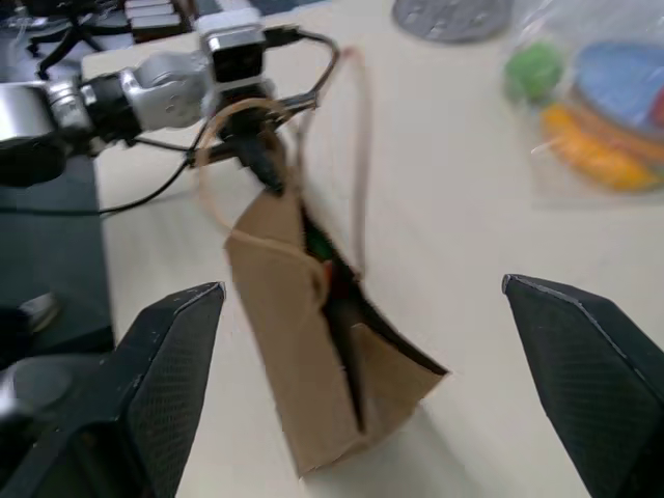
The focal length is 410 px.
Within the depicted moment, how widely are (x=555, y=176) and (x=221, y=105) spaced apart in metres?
0.405

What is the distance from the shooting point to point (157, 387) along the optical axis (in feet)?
0.213

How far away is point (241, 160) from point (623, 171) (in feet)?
1.457

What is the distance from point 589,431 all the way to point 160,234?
43.4cm

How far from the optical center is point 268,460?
31.5 cm

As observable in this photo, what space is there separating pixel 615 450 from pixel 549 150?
549 millimetres

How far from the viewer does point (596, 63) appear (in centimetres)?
51.0

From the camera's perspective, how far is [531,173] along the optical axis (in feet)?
1.662

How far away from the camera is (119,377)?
0.198ft

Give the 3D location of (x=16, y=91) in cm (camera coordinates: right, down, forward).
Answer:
(-25.6, -13.1, 33.6)

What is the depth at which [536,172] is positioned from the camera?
0.507 m

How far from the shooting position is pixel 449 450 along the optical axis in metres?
0.308

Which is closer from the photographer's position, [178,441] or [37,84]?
[178,441]

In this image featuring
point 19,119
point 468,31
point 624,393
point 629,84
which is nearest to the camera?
point 624,393

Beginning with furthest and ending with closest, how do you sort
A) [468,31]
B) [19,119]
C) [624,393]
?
[468,31], [19,119], [624,393]

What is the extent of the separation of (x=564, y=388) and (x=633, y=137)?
1.706 feet

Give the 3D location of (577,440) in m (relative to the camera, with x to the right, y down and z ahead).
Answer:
(0.046, 0.035, 0.075)

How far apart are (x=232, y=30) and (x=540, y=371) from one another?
1.032 ft

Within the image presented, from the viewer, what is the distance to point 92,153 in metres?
0.376

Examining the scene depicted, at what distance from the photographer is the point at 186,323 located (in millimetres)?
78

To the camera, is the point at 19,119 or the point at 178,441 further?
the point at 19,119

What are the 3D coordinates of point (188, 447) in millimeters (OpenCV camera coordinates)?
(-26, 38, 78)

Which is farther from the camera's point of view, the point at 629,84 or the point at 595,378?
the point at 629,84
